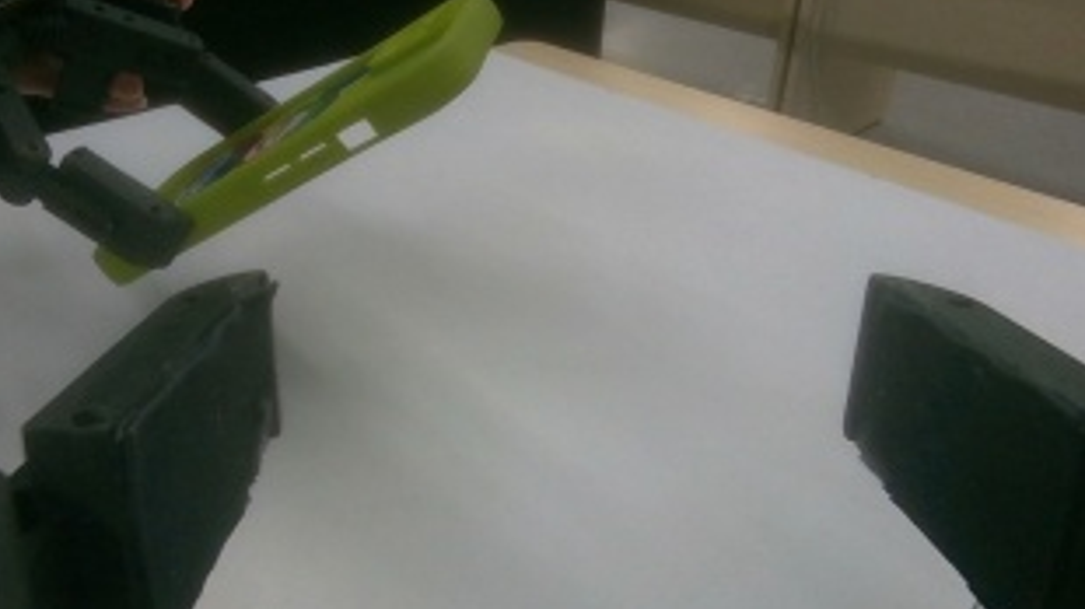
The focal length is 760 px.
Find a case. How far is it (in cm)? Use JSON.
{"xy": [334, 106], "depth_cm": 22.3}
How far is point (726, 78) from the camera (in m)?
1.90
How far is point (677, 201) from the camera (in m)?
0.42
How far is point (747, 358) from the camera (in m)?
0.30
